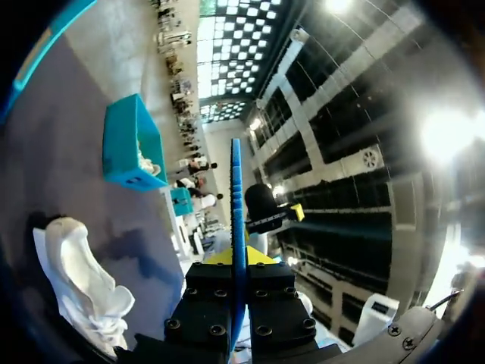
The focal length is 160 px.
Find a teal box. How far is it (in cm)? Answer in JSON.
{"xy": [184, 208], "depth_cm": 158.2}
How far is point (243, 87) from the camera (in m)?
7.10
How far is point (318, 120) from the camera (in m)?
4.82
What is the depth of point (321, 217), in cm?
531.8
